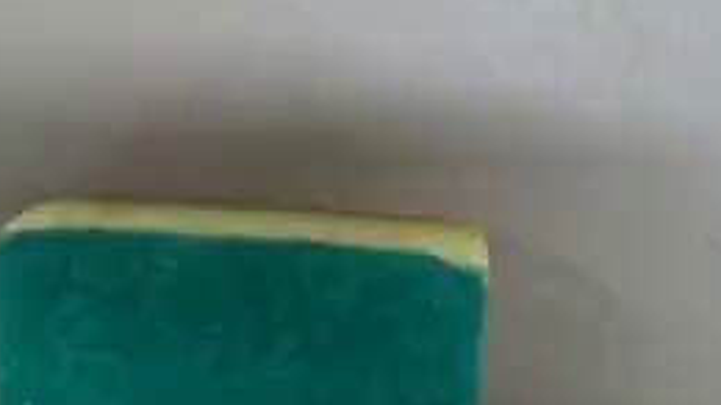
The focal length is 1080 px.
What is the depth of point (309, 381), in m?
0.14
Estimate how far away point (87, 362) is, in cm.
14.2
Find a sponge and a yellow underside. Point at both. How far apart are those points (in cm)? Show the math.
Sponge: at (239, 386), depth ≈ 14.1 cm
Yellow underside: at (461, 245), depth ≈ 14.6 cm
Gap across the image ≈ 3.5 cm
Depth gap = 14.6 - 14.1 = 0.5 cm
Total distance = √(gap across the image² + depth gap²) = √(3.5² + 0.5²) = 3.5 cm
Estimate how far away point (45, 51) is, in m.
0.17
